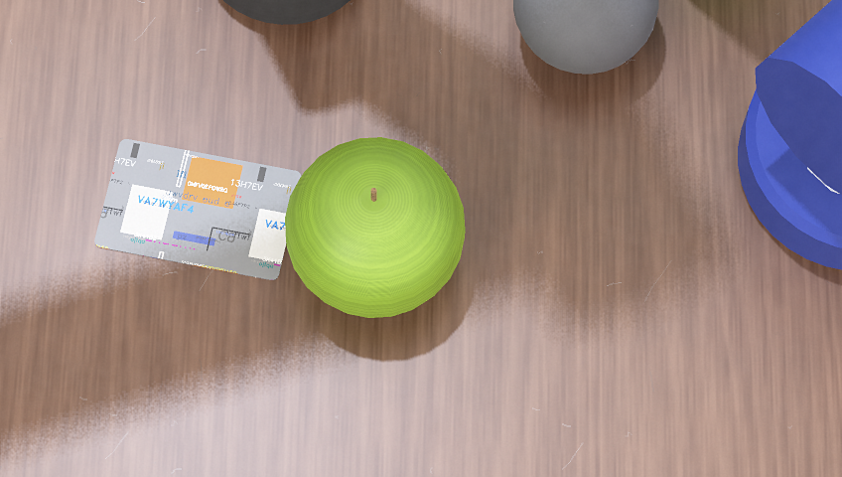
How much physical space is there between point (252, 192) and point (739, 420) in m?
0.24

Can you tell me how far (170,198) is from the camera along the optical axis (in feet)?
3.57

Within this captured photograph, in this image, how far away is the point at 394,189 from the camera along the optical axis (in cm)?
101.4

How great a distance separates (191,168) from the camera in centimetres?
109.4

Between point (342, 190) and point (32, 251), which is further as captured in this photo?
point (32, 251)

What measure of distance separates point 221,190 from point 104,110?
0.224 feet

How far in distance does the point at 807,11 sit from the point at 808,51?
0.17 meters

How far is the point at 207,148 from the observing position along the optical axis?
109.8 centimetres

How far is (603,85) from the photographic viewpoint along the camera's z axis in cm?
111.0

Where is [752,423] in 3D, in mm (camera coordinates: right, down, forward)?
(147, 82, 1056)

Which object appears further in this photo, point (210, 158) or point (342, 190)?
point (210, 158)

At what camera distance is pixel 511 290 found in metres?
1.08

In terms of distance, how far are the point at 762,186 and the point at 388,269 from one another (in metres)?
0.18

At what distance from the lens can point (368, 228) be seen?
1009 mm

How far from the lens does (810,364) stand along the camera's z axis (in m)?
1.06

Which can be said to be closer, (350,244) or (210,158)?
(350,244)

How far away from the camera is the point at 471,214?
1.09 metres

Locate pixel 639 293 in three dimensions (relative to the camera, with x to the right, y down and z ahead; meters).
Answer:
(0.099, 0.025, 1.076)

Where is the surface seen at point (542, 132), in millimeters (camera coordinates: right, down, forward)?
(56, -49, 1102)

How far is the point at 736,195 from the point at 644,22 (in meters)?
0.09

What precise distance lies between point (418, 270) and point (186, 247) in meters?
0.12
